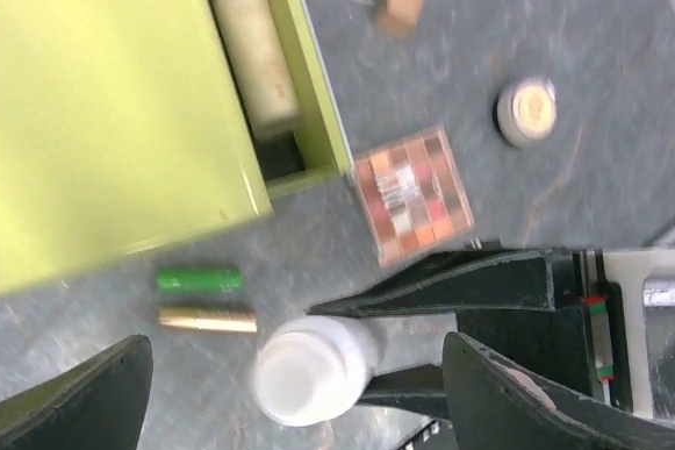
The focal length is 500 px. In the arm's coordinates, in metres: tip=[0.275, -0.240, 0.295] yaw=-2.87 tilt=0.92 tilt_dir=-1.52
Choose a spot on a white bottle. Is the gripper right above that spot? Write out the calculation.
White bottle: pixel (320, 355)
Where the gripper would land: (208, 304)
Error right in the image ≈ 0.016 m
Error up in the image ≈ -0.007 m
Image right, in the arm's axes = (cos(yaw), sin(yaw)) = (cos(-2.87), sin(-2.87)) = (-0.963, -0.268)
Image up, in the arm's axes = (-sin(yaw), cos(yaw)) = (0.268, -0.963)
Move = error right · image right + error up · image up = 0.016 · (-0.963, -0.268) + (-0.007) · (0.268, -0.963) = (-0.017, 0.002) m
New position = tip + move = (0.275, -0.240) + (-0.017, 0.002) = (0.258, -0.238) m
Distance to move = √((-0.017)² + 0.002²) = 0.017 m
Lined up (within 0.02 m)? 0.017 < 0.02, so yes
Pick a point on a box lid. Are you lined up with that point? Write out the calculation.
Box lid: pixel (56, 104)
Where the gripper would land: (208, 304)
Error right in the image ≈ -0.081 m
Error up in the image ≈ 0.096 m
Image right, in the arm's axes = (cos(yaw), sin(yaw)) = (cos(-2.87), sin(-2.87)) = (-0.963, -0.268)
Image up, in the arm's axes = (-sin(yaw), cos(yaw)) = (0.268, -0.963)
Move = error right · image right + error up · image up = -0.081 · (-0.963, -0.268) + 0.096 · (0.268, -0.963) = (0.104, -0.071) m
New position = tip + move = (0.275, -0.240) + (0.104, -0.071) = (0.379, -0.311) m
Distance to move = √(0.104² + (-0.071)²) = 0.126 m
Lined up (within 0.02 m)? 0.126 ≥ 0.02, so no
